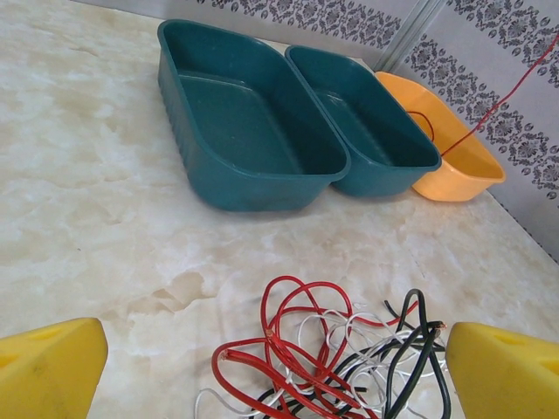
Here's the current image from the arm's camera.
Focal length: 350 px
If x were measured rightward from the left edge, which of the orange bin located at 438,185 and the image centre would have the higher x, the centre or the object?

the object

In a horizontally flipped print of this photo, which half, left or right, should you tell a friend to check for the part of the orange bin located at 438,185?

left

